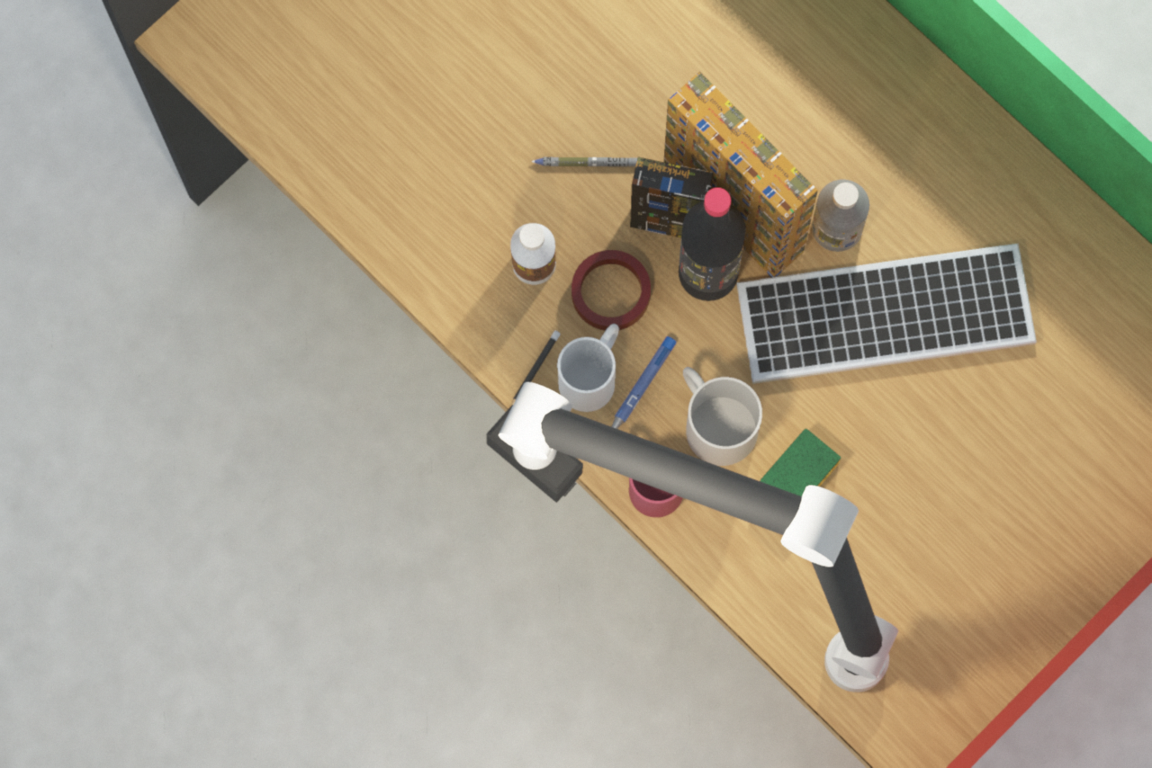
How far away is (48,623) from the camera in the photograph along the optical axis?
14.185 ft

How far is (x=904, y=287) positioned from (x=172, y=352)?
124.3 cm

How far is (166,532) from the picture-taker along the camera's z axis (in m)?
4.355

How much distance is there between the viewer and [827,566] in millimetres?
3010

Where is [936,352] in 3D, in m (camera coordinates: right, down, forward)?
(0.449, -0.040, 3.690)

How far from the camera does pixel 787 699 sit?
168.84 inches

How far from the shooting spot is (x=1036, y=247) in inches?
147.08

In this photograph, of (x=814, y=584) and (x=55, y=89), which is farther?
(x=55, y=89)

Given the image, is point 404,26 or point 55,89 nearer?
point 404,26

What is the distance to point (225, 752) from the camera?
14.029 ft

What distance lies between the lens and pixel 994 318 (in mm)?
3696

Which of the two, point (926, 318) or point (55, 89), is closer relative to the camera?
point (926, 318)

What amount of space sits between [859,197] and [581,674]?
0.991m

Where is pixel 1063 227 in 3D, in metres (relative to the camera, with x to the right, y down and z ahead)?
(0.616, -0.199, 3.742)

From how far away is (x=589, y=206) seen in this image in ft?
12.315

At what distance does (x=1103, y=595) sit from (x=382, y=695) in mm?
1159

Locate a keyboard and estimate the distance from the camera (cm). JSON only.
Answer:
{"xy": [886, 313], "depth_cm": 370.2}

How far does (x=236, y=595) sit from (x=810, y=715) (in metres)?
0.855
